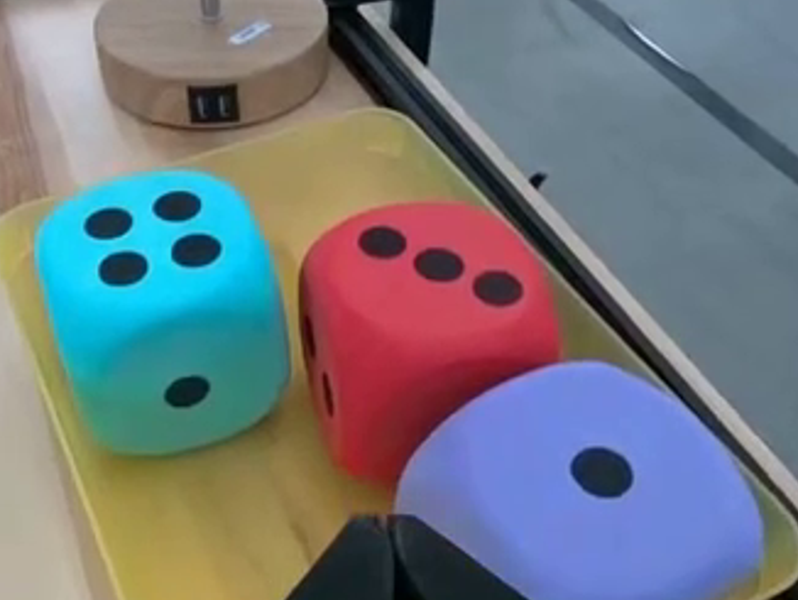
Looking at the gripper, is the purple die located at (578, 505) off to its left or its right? right
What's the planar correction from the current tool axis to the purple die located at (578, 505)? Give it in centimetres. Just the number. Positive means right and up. [6.2, -4.5]
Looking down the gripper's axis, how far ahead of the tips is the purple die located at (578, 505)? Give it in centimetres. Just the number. 9.7
